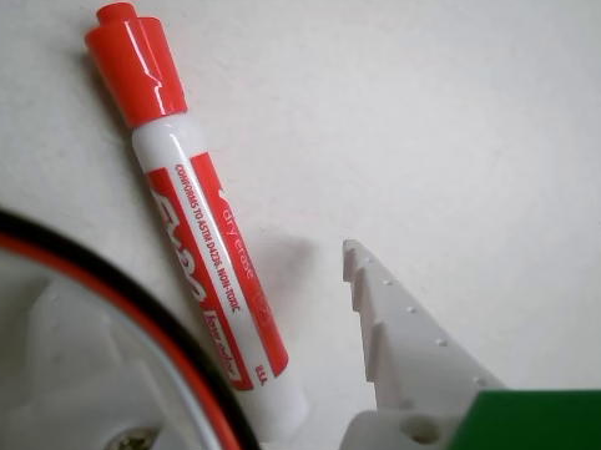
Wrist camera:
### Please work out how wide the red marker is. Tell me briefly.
The red marker: about 20 mm.

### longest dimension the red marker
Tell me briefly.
150 mm or so.

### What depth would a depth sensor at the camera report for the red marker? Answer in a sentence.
It's about 131 mm away.

